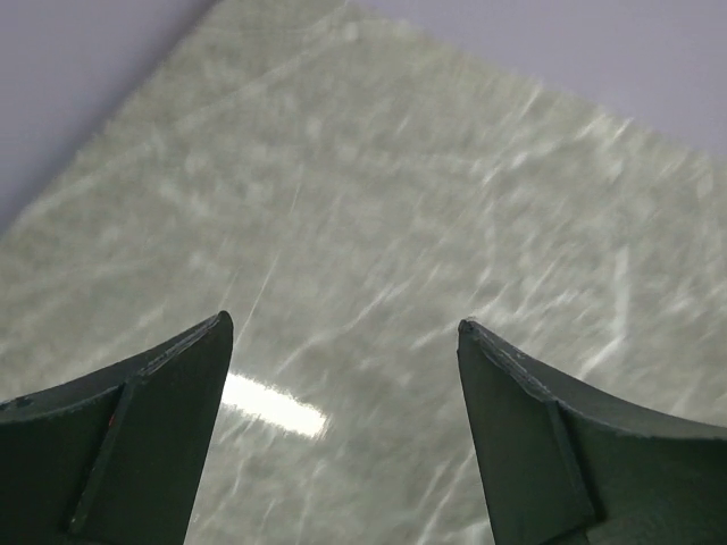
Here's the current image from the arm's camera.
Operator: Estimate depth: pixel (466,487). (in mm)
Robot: roughly 301 mm
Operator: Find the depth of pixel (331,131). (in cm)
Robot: roughly 41 cm
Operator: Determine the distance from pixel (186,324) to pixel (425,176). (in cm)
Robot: roughly 24 cm
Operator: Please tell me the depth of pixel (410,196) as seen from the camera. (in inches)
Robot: roughly 15 in
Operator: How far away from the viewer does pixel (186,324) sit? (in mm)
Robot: roughly 317 mm
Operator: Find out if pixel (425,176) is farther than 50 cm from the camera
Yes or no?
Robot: no
